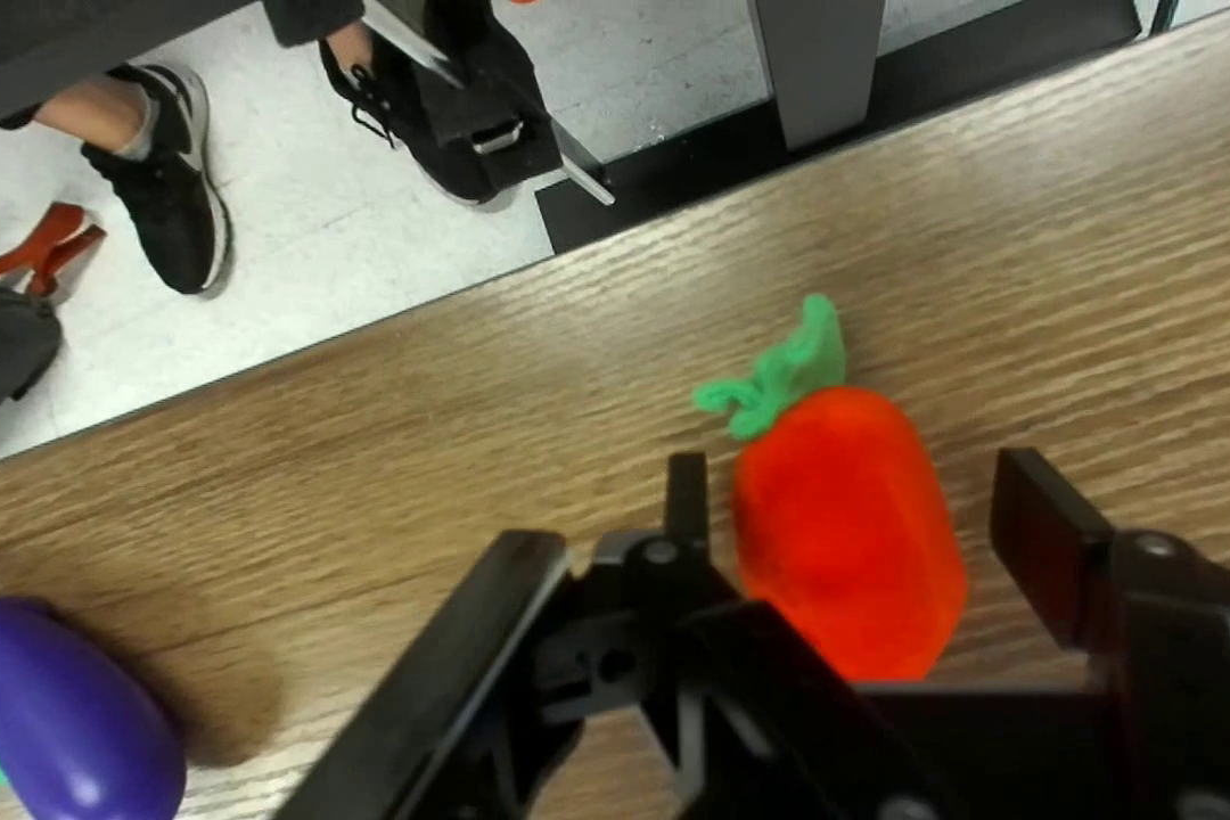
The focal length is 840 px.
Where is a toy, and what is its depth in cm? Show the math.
Location: (853, 546)
Edges: (737, 546), (927, 458)
Span in pixels = √((927 - 737)² + (546 - 458)²) = 209 px
Actual span ≈ 3.9 cm
Depth = focal length × actual span / span in pixels = 840 × 3.9 / 209 = 15.7 cm
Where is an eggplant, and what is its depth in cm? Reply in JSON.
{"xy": [74, 719], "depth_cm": 19.5}
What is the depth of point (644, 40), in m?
0.89
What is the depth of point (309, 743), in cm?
21.9
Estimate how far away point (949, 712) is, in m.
0.09
